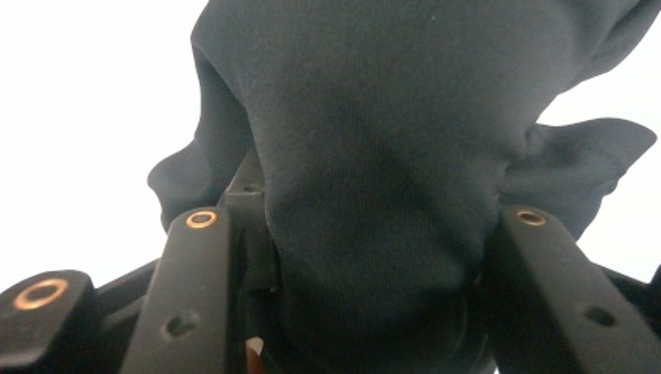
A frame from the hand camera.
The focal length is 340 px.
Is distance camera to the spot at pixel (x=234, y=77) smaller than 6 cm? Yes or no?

no

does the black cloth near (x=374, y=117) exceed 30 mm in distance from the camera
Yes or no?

yes

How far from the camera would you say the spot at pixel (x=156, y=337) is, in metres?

0.051 m

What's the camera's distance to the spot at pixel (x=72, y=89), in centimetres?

19.4 cm

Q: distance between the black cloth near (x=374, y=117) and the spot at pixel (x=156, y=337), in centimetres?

5.5 cm

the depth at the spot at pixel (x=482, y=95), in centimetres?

7.1 cm

